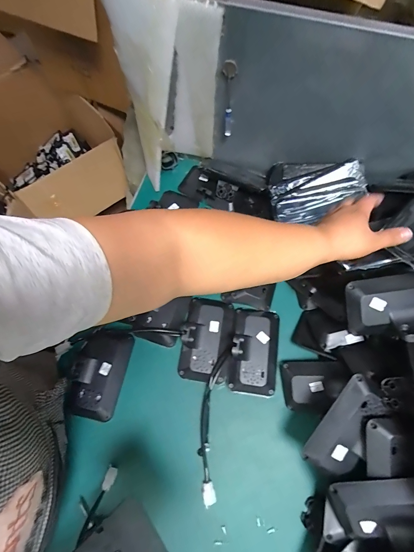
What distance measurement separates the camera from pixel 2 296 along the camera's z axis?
0.178 meters

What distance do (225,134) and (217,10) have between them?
0.661ft

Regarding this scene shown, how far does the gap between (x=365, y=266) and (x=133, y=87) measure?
590 millimetres

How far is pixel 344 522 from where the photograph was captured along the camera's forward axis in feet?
1.343

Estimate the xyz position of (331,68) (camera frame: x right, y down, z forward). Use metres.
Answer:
(0.226, -0.377, 0.513)

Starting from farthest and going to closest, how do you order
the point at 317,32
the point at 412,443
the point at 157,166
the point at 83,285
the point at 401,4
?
the point at 401,4 > the point at 157,166 > the point at 317,32 > the point at 412,443 > the point at 83,285

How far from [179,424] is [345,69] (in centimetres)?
71.8

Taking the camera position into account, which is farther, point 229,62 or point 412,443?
point 229,62

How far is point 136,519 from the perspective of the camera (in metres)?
0.298

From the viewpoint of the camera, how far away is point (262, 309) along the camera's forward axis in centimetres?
58.2

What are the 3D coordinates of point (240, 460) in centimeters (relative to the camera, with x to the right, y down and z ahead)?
(6.1, 33.1, 50.6)

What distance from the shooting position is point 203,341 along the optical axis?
1.790ft

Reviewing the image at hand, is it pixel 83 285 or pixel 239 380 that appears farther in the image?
pixel 239 380

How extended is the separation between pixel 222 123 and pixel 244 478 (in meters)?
0.683

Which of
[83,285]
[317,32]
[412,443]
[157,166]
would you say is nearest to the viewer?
[83,285]

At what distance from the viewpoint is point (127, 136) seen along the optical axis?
938 millimetres

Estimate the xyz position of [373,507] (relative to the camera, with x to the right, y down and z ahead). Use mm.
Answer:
(221, 308, 374)

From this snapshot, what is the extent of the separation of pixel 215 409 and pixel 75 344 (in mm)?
302

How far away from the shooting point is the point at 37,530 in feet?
1.120

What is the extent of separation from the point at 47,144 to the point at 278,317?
1.690 meters

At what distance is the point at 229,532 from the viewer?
1.532 ft

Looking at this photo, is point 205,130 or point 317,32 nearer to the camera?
point 317,32

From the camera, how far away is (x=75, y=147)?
155.4 centimetres
